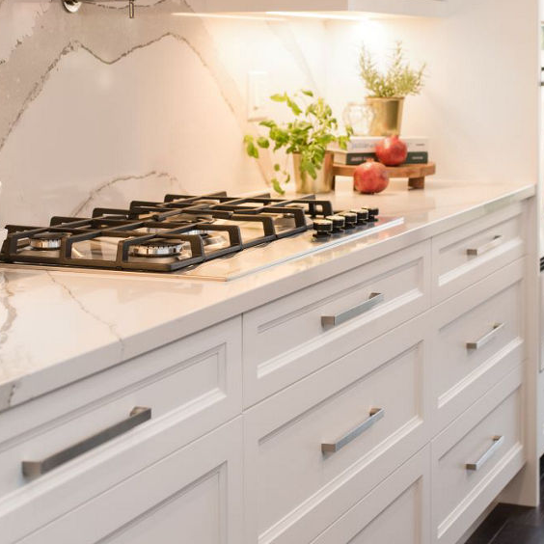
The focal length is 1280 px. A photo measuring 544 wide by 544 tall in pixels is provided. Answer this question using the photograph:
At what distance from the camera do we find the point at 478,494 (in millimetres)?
3176

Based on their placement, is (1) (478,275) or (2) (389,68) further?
(2) (389,68)

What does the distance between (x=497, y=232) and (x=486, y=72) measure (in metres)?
0.57

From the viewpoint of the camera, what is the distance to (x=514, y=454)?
350 centimetres

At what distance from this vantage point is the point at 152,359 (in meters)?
1.61

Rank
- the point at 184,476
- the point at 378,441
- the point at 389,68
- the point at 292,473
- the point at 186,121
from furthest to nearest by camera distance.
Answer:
the point at 389,68 → the point at 186,121 → the point at 378,441 → the point at 292,473 → the point at 184,476

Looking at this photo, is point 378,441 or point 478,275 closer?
point 378,441

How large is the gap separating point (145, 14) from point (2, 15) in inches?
21.2

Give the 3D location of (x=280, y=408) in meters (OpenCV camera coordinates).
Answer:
(0.01, 0.21, 2.00)

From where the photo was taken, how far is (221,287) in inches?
73.3

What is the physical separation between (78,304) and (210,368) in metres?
0.20

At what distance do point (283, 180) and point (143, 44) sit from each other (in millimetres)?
648

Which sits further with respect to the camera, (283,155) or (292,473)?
(283,155)

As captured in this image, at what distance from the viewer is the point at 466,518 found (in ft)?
10.1

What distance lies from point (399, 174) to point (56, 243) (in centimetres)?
142

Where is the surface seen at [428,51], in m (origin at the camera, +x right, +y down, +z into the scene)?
(0.45, -0.63, 3.66)

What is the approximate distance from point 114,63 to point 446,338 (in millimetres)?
949

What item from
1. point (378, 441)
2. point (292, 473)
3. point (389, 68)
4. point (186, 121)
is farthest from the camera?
point (389, 68)

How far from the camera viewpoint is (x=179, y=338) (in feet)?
5.46

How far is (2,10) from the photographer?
7.71 feet

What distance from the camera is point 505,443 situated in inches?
135

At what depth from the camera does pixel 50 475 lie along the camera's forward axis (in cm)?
142

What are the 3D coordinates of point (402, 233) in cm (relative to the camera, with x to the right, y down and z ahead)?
(25, -7, 250)
